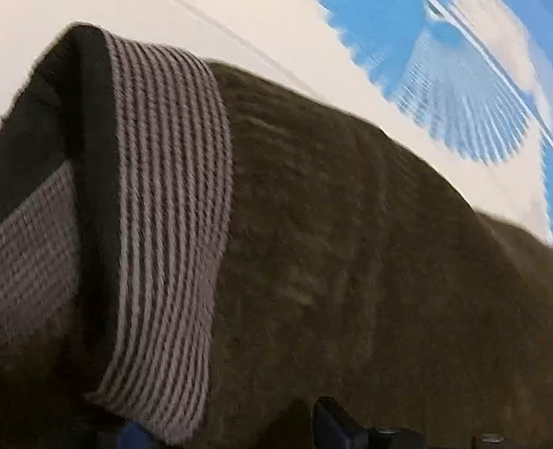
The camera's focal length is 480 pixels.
Looking at the spot at pixel (x=279, y=414) and the spot at pixel (x=33, y=246), the camera sits closer to the spot at pixel (x=33, y=246).
Of the spot at pixel (x=320, y=319) and the spot at pixel (x=166, y=17), the one in front from the camera's view is the spot at pixel (x=320, y=319).
Looking through the camera, the spot at pixel (x=83, y=34) is about 10.6 cm away.
